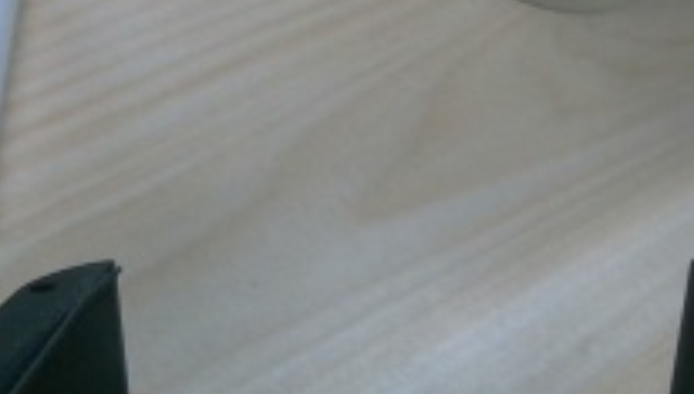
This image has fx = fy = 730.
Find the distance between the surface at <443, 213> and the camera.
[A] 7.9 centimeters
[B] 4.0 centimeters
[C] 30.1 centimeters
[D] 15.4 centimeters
D
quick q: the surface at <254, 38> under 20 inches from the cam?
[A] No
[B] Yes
B
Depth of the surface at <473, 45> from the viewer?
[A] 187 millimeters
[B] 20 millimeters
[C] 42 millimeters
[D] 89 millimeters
A
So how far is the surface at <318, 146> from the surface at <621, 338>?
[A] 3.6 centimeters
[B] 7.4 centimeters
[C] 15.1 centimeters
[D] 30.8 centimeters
B
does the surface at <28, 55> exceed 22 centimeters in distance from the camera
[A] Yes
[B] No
B
